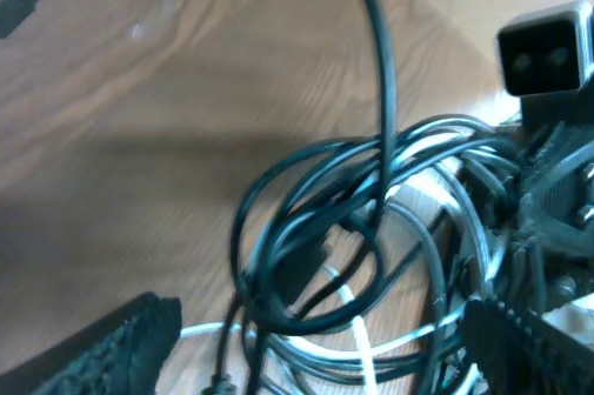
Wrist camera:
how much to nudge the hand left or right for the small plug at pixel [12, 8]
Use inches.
Looks like 10.7 inches left.
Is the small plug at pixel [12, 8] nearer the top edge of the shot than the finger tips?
Yes.
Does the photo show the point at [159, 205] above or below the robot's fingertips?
In the photo, the point at [159, 205] is above the robot's fingertips.
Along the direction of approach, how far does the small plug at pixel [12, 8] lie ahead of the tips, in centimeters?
28.8 centimeters.
